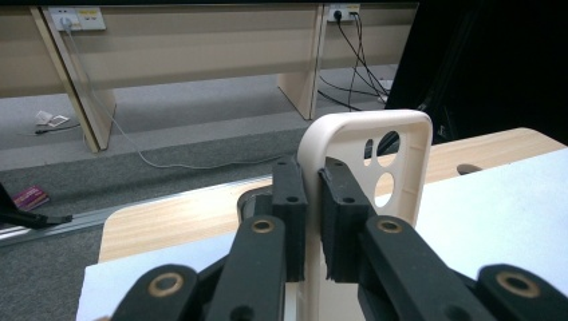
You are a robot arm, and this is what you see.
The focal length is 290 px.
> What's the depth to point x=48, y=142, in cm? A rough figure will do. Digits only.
155
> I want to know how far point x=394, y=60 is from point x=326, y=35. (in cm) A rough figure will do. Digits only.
52
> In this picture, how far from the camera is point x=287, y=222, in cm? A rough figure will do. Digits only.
8
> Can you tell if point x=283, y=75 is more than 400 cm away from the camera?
Nope.
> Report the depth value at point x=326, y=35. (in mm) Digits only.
1533
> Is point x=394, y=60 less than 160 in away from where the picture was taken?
Yep.
